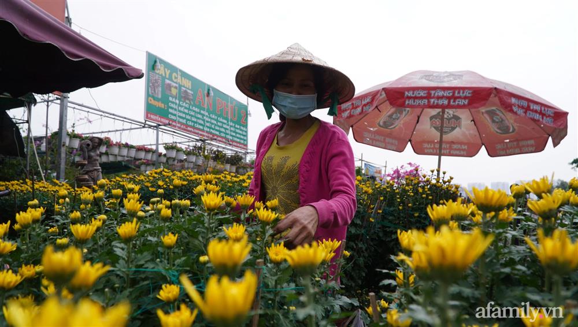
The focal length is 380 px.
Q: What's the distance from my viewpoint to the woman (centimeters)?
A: 133 cm.
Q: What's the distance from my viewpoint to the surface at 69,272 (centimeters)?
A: 54 cm.
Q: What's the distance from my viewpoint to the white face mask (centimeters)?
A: 135 cm.
